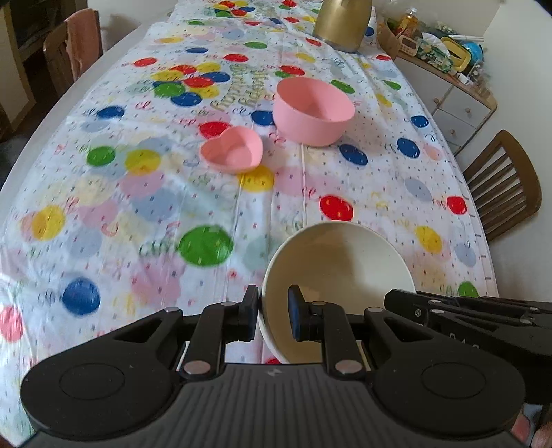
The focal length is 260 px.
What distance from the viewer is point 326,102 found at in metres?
0.354

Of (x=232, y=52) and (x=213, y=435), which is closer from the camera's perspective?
(x=213, y=435)

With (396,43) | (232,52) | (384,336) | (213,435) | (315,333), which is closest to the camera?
(213,435)

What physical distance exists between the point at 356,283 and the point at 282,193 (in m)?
0.142

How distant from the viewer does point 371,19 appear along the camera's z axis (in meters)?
0.594

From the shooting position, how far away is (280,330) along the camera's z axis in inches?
5.86

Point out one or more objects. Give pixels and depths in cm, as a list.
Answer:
- heart dish (232, 149): 30.2 cm

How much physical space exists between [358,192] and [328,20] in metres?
0.540

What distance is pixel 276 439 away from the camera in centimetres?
3.8

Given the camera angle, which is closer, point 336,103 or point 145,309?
point 145,309

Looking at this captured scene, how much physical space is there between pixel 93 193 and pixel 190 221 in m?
0.128

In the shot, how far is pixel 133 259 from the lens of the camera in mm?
222

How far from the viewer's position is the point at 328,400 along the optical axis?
48 millimetres

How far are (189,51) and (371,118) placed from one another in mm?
388

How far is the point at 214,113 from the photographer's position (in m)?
0.337

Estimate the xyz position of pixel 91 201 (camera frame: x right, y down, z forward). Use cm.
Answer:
(-20.4, -3.2, 23.9)

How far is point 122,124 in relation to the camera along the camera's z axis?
0.981 ft

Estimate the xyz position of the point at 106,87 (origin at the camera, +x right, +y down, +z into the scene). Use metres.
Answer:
(-0.293, -0.250, 0.333)
